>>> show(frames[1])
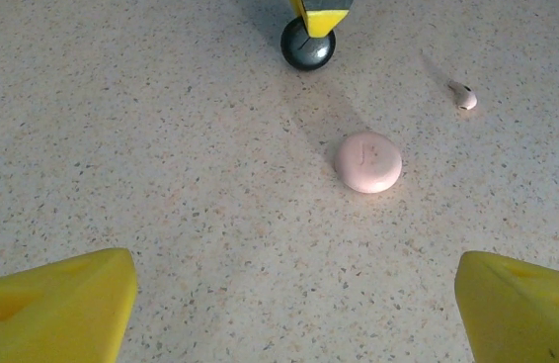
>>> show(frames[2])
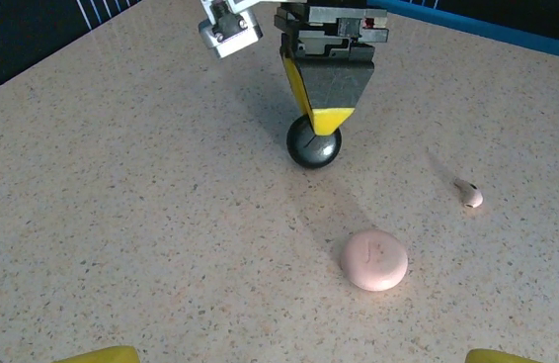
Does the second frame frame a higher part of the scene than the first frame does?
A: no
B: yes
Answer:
B
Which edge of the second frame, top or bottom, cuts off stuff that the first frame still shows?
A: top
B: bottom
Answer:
B
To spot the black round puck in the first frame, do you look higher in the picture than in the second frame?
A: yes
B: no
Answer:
A
